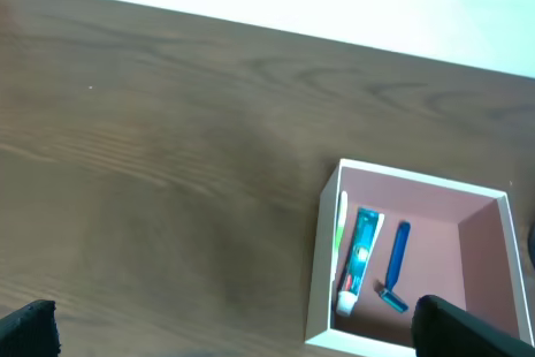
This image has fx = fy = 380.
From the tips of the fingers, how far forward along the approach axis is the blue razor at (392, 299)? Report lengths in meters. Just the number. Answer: 0.260
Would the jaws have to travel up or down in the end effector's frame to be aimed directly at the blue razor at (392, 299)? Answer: down
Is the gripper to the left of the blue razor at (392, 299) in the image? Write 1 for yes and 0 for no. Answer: 1
